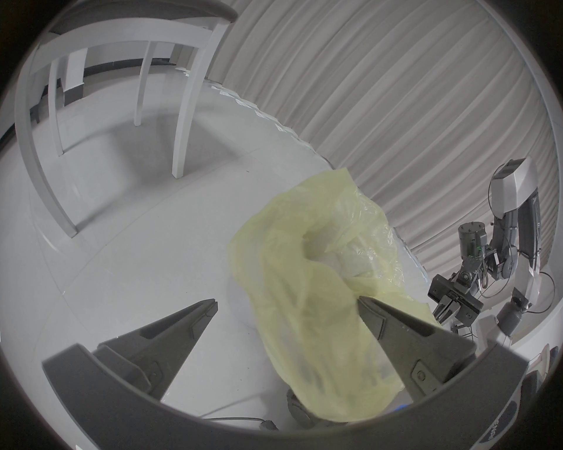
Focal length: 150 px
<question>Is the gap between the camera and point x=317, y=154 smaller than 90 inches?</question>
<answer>Yes.</answer>
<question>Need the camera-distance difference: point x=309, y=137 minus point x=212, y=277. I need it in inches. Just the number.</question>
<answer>32.5</answer>
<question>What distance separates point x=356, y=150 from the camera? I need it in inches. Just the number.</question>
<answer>41.2</answer>
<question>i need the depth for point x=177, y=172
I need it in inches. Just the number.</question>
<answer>15.0</answer>
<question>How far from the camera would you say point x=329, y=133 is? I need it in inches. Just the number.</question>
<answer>41.3</answer>
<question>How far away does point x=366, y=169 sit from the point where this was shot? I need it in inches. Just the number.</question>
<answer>43.3</answer>
